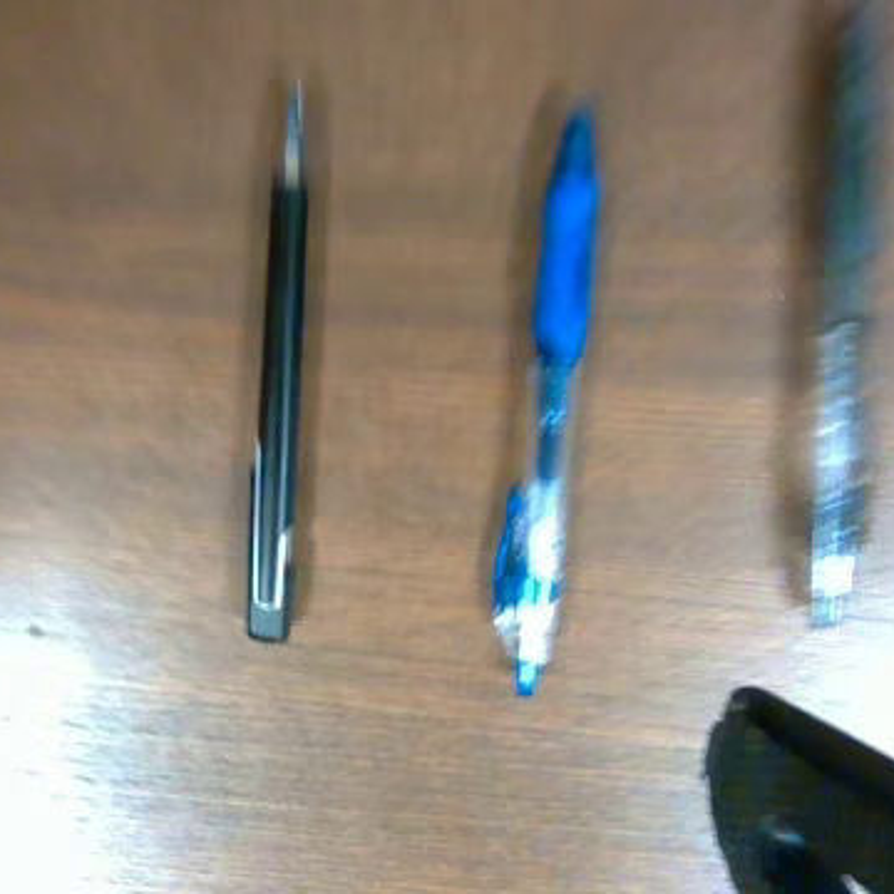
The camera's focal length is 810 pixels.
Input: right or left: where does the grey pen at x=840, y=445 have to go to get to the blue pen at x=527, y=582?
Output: left
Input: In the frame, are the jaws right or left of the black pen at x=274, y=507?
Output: right
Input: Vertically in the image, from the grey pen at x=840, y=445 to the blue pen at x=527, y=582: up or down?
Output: down
